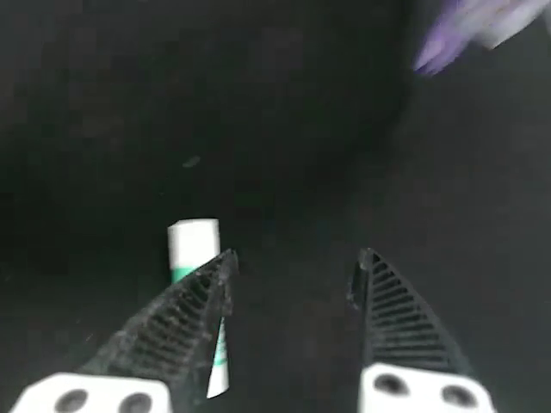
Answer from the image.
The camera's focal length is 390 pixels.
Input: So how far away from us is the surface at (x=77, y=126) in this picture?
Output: ~0.184 m
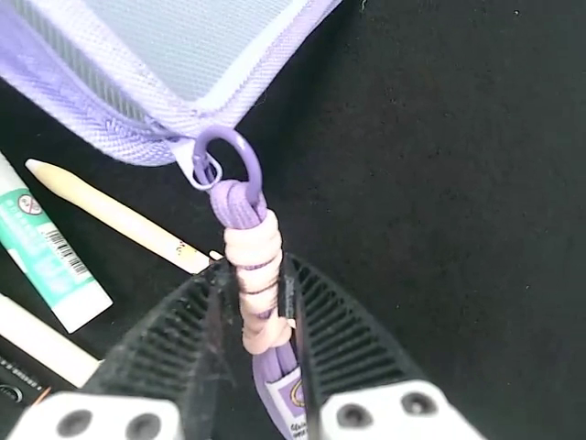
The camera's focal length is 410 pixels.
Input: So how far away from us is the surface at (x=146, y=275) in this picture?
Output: ~0.191 m
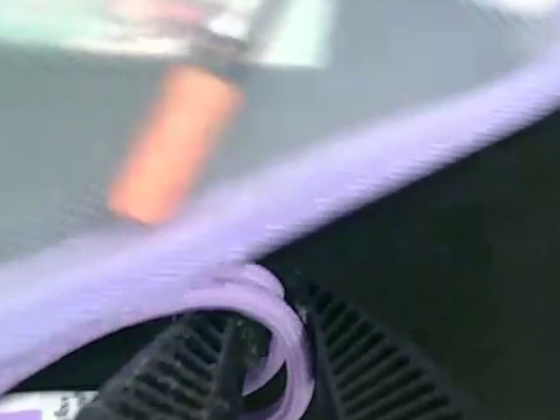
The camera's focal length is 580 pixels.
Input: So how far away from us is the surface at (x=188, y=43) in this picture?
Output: ~0.118 m
